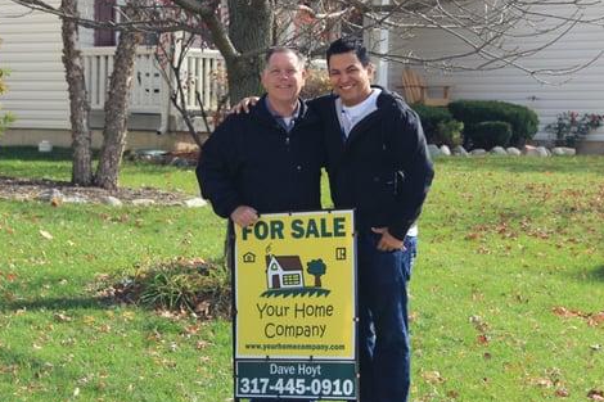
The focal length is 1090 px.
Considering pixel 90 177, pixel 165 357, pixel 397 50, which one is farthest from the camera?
pixel 397 50

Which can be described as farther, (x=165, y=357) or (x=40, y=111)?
(x=40, y=111)

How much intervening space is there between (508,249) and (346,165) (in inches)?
228

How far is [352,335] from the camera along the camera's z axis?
18.4 feet

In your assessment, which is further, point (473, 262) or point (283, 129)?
point (473, 262)

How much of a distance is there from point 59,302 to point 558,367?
351cm

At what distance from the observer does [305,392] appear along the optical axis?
569 centimetres

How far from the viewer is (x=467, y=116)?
69.7 ft

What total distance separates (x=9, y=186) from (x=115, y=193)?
1202mm

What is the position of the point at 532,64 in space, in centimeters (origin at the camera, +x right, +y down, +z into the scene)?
(490, -290, 2303)

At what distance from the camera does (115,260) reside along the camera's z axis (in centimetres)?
902

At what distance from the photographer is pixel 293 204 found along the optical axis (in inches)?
227

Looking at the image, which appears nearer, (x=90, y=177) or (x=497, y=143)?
(x=90, y=177)

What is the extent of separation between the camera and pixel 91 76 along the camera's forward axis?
18673 mm

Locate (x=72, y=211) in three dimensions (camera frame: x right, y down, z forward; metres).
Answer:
(-2.31, 0.10, 10.98)

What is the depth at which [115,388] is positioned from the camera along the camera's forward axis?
6.32 meters

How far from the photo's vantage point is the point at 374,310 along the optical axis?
5.67m

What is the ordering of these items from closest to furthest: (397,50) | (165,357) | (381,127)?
(381,127)
(165,357)
(397,50)

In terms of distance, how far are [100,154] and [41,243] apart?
3.75 m

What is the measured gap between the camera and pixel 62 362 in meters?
6.61

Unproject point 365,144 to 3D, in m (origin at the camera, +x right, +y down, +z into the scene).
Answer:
(0.32, -0.29, 5.54)

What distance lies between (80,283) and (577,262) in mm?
5034

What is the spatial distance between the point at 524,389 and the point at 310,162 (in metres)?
2.21
